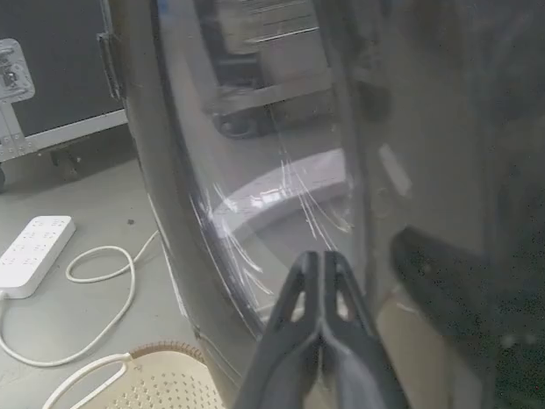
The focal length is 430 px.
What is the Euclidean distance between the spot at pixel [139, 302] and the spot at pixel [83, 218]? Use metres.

approximately 0.366 metres

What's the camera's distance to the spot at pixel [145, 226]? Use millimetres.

approximately 1053 millimetres

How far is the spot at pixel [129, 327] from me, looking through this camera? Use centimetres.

approximately 77.8 centimetres

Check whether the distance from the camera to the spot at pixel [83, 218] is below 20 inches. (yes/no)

no

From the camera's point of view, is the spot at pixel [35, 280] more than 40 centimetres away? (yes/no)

yes

